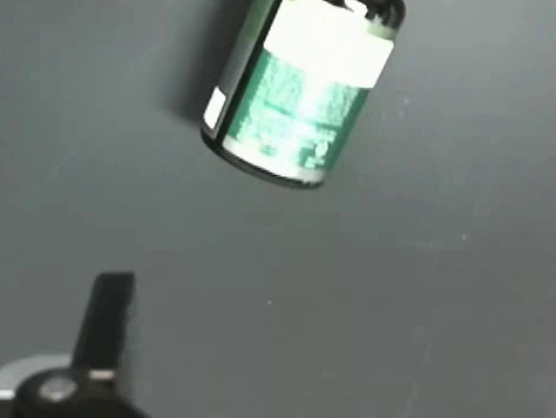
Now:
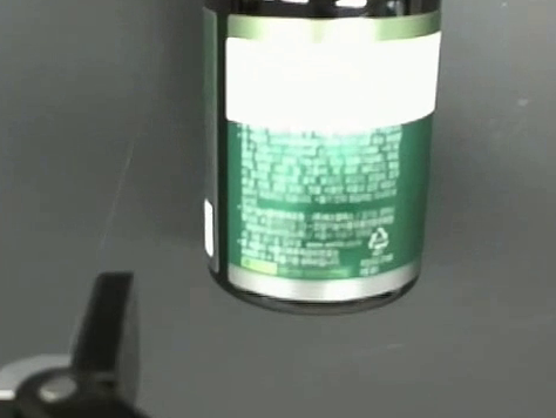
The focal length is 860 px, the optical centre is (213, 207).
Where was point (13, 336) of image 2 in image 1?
[26, 142]
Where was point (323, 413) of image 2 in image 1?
[211, 262]
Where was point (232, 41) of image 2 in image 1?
[285, 1]
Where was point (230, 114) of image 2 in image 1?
[266, 44]
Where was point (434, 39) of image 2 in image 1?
[391, 45]
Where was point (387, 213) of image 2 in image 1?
[332, 134]
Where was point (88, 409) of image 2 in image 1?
on the gripper
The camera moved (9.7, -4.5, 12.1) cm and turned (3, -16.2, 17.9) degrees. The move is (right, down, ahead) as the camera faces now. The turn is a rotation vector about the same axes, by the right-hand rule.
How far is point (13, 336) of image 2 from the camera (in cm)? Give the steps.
Match in image 1: (26, 142)
Lens distortion: small
With the camera's turn undone = (26, 142) rotated by (-3, 16.2, -17.9) degrees = (265, 209)
Parallax in x = 265 − 13 = 252 px
Pixels from centre = 265 − 213 = 52 px
Depth = (focal length × move right − pixels from centre × move ahead) / parallax = (860 × 9.7 − 52 × 12.1) / 252 = (8342 − 629.2) / 252 = 7712.8 / 252 = 30.6 cm
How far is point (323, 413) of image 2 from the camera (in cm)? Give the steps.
Match in image 1: (211, 262)
Lens distortion: small
With the camera's turn undone = (211, 262) rotated by (-3, 16.2, -17.9) degrees = (483, 269)
Parallax in x = 483 − 323 = 160 px
Pixels from centre = 483 − 213 = 270 px
Depth = (focal length × move right − pixels from centre × move ahead) / parallax = (860 × 9.7 − 270 × 12.1) / 160 = (8342 − 3267) / 160 = 5075 / 160 = 31.7 cm
